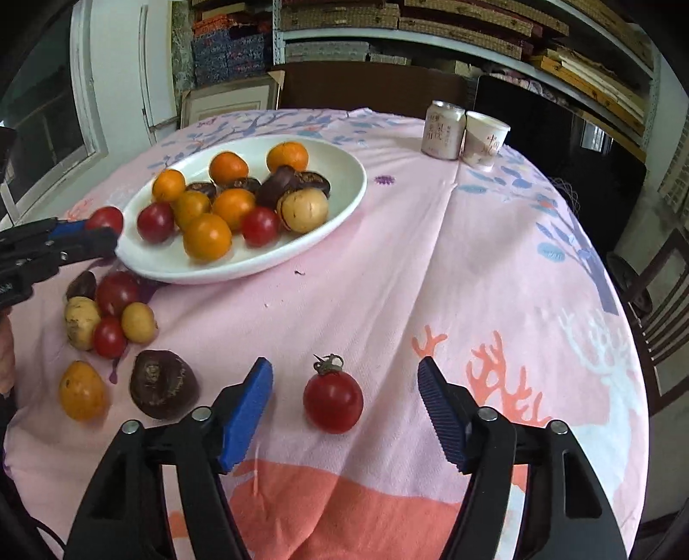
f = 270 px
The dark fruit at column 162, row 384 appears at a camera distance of 112 mm.
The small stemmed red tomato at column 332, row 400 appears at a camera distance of 109 mm.
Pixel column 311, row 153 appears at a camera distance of 285 mm.
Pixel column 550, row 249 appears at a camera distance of 211 mm.
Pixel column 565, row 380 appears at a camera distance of 132 mm.
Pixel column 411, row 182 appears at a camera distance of 295 mm.
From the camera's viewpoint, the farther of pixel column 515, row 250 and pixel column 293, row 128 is pixel column 293, row 128.
